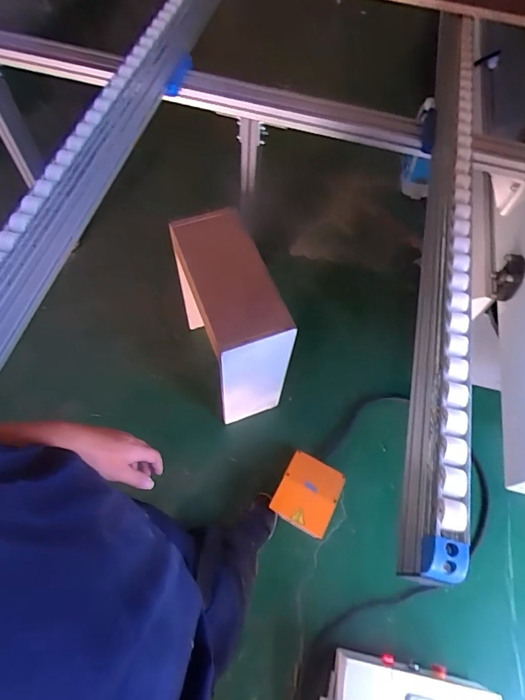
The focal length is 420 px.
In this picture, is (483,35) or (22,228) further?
(483,35)

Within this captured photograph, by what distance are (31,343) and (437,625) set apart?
1.617 m

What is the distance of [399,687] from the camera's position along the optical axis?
41.69 inches

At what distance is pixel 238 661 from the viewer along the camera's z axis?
120.4 centimetres

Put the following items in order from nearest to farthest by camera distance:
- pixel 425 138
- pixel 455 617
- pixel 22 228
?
pixel 22 228 < pixel 425 138 < pixel 455 617

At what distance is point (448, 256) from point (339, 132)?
532 millimetres

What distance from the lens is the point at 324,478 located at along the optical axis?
51.18 inches

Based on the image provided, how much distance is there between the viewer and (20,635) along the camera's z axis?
0.208m

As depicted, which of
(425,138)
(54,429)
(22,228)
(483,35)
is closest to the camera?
(54,429)

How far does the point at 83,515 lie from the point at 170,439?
118.8 centimetres

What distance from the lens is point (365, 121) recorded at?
3.315 feet

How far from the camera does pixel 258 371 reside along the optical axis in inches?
46.06

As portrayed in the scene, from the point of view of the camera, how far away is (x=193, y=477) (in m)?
1.353

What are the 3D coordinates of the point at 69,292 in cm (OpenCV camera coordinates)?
(-81.0, -24.1, 175.2)

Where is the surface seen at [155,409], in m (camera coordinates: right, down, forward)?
(-0.395, 0.219, 1.534)

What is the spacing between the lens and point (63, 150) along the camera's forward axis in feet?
2.392

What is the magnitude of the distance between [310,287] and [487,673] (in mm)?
1365

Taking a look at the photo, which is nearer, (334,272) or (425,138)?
(425,138)

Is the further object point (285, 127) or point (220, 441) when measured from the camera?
point (220, 441)

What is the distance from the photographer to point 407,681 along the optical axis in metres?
1.063

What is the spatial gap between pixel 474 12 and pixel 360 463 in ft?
4.246

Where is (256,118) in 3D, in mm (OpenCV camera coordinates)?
(-14, -582, 1045)

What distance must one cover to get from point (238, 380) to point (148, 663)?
88.2cm
